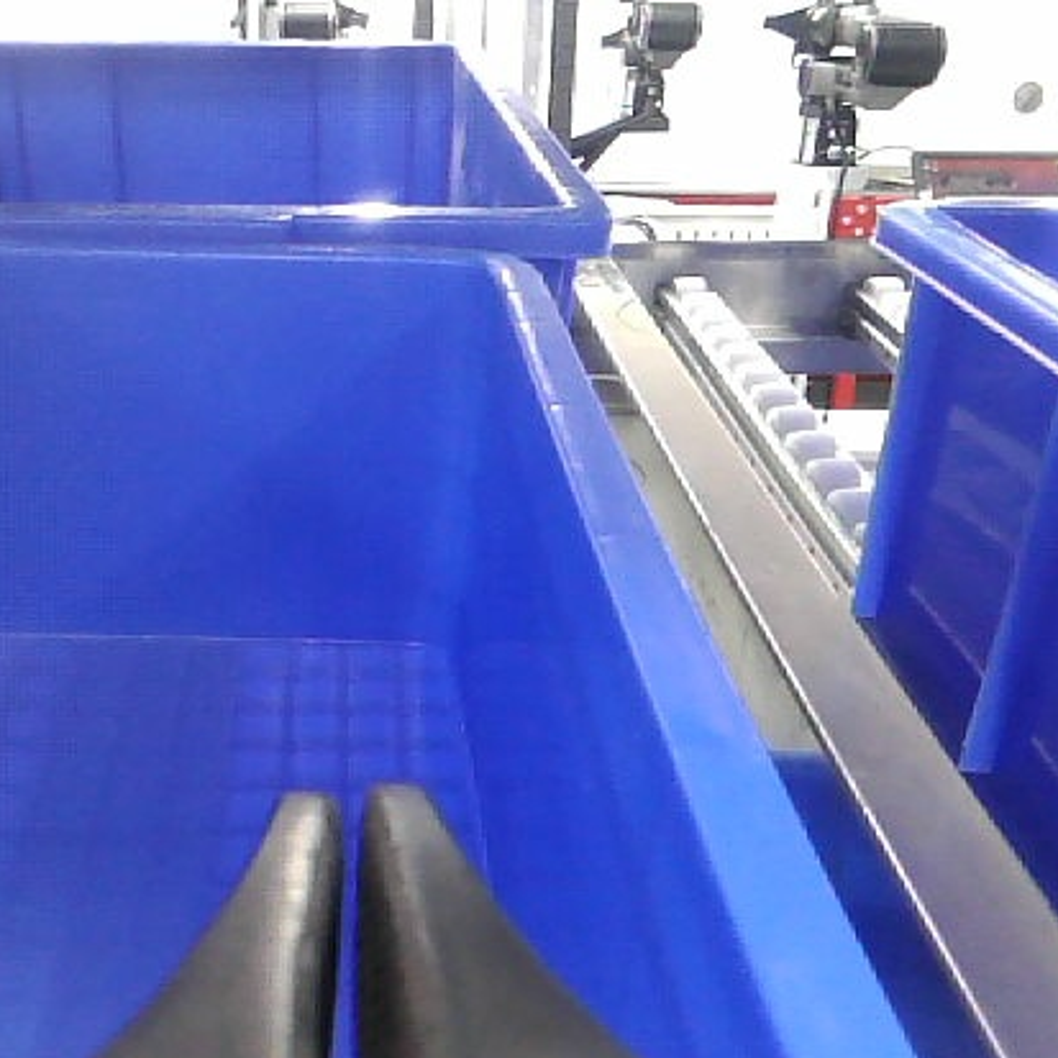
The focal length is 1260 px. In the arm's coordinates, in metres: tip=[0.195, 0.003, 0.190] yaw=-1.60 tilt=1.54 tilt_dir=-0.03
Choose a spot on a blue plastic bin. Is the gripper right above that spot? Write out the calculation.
Blue plastic bin: pixel (1031, 582)
Where the gripper would land: below the picture
Gap right in the picture ~ 0.213 m
Gap up in the picture ~ 0.254 m
Picture right, in the arm's axes = (cos(yaw), sin(yaw)) = (cos(-1.60), sin(-1.60)) = (-0.029, -1.000)
Picture up, in the arm's axes = (-sin(yaw), cos(yaw)) = (1.000, -0.029)
Move = gap right * picture right + gap up * picture up = 0.213 * (-0.029, -1.000) + 0.254 * (1.000, -0.029) = (0.248, -0.220) m
New position = tip + move = (0.195, 0.003) + (0.248, -0.220) = (0.443, -0.217) m
Distance to move = sqrt(0.248**2 + (-0.220)**2) = 0.332 m
Lined up (within 0.02 m)? 0.332 >= 0.02, so no
